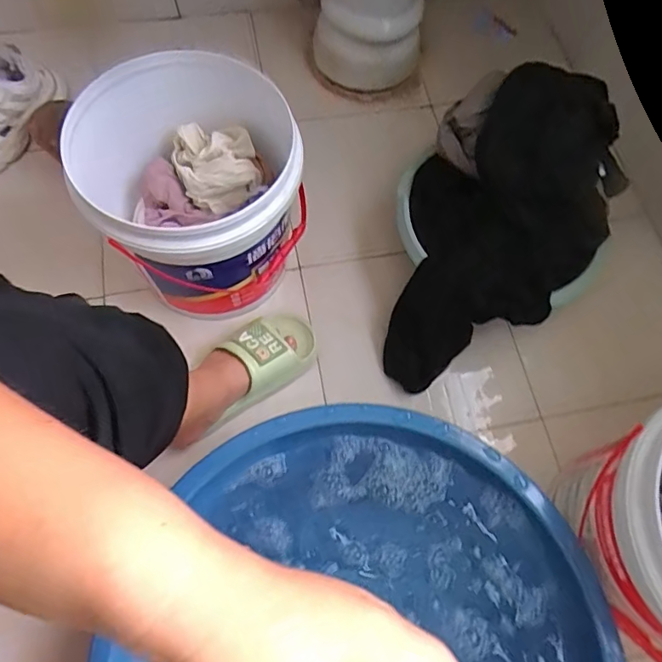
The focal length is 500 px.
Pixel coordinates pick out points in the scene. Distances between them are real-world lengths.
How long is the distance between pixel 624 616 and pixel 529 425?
0.833ft

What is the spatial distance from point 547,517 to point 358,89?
29.99 inches

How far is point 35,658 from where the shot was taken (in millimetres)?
595

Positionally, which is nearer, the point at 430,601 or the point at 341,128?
the point at 430,601

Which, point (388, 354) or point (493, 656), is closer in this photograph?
point (493, 656)

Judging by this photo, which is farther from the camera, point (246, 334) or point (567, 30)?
point (567, 30)

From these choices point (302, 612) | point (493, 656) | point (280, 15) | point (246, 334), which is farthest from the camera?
point (280, 15)

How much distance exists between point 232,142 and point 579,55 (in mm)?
864

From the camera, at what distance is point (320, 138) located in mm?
912

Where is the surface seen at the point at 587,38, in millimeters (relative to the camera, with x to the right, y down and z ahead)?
(540, -615, 1060)

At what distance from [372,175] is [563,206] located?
426 millimetres

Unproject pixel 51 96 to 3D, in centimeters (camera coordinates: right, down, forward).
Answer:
(-45.2, -37.9, 81.4)

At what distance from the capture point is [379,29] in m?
0.835

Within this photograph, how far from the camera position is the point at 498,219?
0.628 metres

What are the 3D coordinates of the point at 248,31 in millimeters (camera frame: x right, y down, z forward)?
(-165, -595, 1002)

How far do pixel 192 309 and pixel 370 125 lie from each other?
1.646 ft

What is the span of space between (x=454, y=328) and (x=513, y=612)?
13.49 inches

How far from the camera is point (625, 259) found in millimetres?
824

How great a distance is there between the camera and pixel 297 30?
42.58 inches

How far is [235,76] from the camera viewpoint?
0.669 m

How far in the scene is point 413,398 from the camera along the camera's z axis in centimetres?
73.2

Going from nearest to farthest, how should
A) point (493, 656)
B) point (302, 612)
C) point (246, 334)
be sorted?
point (302, 612)
point (493, 656)
point (246, 334)

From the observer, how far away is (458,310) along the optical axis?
67.9 cm
